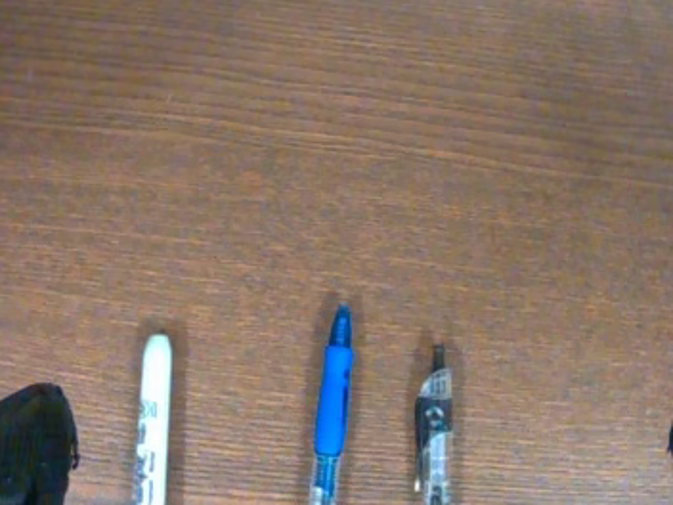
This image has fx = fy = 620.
[request] Looking through the camera, which side of the blue pen located at (337, 356) does the white marker located at (159, 358) sit on, left or right?
[reply] Left.
[request] If a scanner moves across this frame left to right, which of the blue pen located at (337, 356) or the white marker located at (159, 358) gets scanned earlier?
[reply] The white marker.
